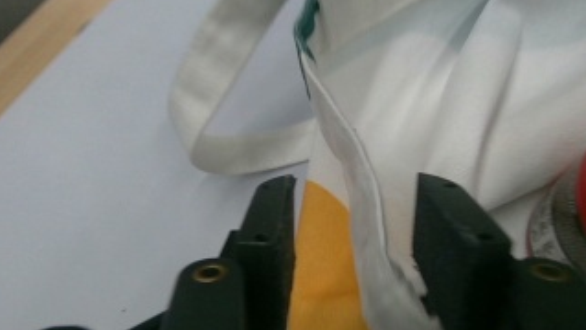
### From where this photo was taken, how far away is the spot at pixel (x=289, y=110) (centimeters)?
The spot at pixel (x=289, y=110) sits about 23.8 centimeters away.

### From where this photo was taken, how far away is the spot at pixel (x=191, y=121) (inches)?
Looks like 7.5 inches.

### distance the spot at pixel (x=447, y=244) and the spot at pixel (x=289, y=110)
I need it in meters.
That's roughly 0.169 meters.

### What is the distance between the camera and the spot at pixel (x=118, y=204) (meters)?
0.235 meters.

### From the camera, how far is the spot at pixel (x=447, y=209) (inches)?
The camera is 3.3 inches from the spot at pixel (x=447, y=209).

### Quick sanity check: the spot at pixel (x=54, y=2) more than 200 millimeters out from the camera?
Yes.

